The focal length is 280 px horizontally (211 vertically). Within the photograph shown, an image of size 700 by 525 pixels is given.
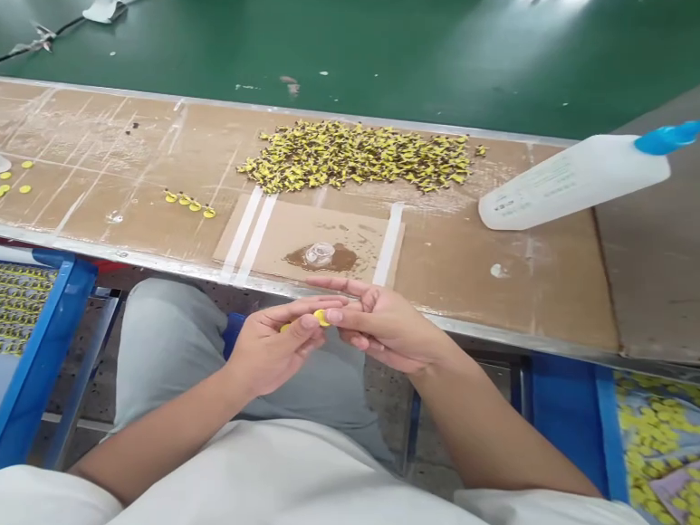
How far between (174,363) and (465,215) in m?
0.500

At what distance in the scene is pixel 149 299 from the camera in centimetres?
35.7

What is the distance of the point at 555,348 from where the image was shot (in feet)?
1.526

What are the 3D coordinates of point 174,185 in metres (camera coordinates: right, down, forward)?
(-0.262, -0.163, 0.380)

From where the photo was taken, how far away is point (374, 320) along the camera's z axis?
26.9 centimetres

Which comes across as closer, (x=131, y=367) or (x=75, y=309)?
(x=131, y=367)

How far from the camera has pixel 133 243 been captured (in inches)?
13.15

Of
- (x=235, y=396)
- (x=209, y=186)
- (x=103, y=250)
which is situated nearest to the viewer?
(x=235, y=396)

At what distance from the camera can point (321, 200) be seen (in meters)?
0.446

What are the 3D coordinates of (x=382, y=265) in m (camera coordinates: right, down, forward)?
(0.039, 0.005, 0.430)

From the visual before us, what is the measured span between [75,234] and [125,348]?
24.4 cm

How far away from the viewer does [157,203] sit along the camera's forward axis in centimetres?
36.2

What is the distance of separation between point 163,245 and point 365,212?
0.998ft

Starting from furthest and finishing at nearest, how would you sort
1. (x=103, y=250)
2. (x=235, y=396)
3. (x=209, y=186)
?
1. (x=209, y=186)
2. (x=103, y=250)
3. (x=235, y=396)

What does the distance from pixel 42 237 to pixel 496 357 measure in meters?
0.898

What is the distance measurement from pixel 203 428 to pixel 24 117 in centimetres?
72.5

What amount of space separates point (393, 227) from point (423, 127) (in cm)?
25.8

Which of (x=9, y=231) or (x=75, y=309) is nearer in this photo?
(x=9, y=231)

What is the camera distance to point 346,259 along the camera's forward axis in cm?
41.5

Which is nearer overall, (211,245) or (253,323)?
(253,323)

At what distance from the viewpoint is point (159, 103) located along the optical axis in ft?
1.376

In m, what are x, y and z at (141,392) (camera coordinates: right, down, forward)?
(-0.267, 0.238, 0.320)

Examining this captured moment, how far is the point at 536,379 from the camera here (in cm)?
70.2
